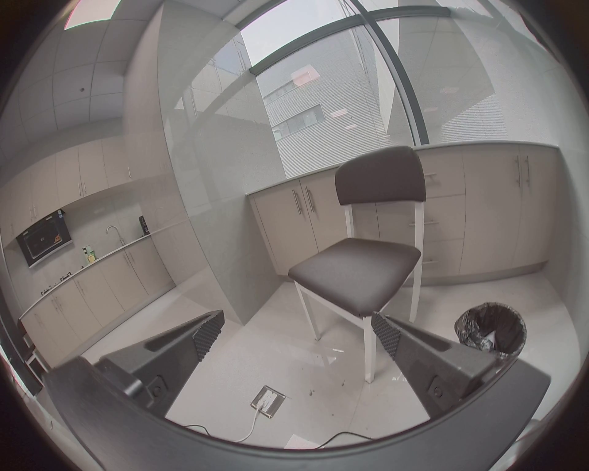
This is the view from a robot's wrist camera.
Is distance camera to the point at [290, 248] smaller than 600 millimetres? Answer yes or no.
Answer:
no
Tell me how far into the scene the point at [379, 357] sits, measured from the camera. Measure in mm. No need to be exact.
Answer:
533
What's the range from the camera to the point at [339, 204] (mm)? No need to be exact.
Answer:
813
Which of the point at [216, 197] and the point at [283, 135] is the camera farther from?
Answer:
point at [283, 135]
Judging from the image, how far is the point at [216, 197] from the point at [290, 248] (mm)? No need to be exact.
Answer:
578
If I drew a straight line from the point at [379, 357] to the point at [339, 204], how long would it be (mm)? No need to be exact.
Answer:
763
